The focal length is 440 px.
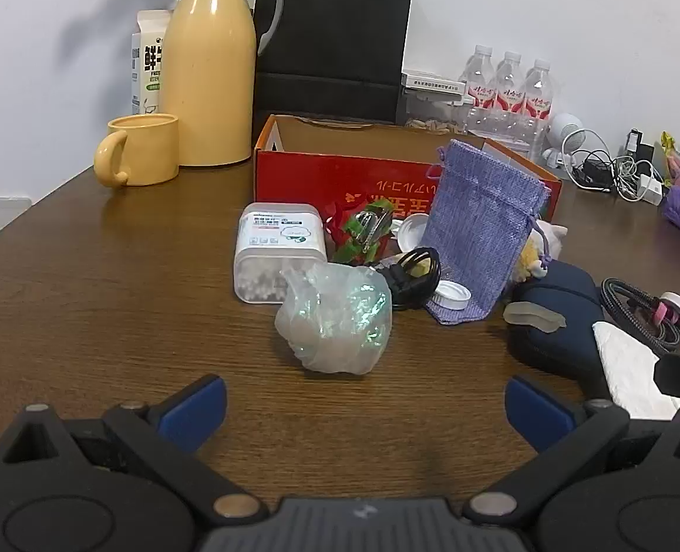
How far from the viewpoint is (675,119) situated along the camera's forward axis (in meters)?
0.784

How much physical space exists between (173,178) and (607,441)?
21.89 inches

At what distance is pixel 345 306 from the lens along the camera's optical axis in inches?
8.78

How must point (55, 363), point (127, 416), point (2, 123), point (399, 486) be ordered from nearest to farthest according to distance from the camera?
point (127, 416) → point (399, 486) → point (55, 363) → point (2, 123)

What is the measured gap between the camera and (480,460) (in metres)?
0.198

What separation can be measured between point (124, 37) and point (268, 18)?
330 millimetres

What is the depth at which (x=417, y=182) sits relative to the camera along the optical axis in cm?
42.1

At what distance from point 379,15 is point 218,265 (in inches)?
20.22

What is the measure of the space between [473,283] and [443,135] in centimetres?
37.5

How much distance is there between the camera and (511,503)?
0.194ft

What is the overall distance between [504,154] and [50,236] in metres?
0.572

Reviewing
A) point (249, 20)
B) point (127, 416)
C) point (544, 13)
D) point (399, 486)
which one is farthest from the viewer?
point (544, 13)

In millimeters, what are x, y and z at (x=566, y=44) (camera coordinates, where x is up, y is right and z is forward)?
(478, 460, 723)

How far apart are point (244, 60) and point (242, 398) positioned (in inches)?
19.20

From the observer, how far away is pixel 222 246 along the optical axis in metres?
0.376

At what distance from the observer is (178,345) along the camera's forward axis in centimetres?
25.5

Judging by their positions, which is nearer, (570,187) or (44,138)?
(570,187)

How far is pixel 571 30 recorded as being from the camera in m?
0.708

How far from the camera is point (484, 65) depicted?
2.398 feet

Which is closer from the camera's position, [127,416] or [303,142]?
[127,416]

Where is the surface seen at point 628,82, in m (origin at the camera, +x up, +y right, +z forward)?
(0.435, 0.638, 0.753)

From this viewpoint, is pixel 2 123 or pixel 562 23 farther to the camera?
pixel 2 123

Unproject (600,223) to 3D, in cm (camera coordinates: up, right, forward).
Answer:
(7.7, 38.0, 55.8)
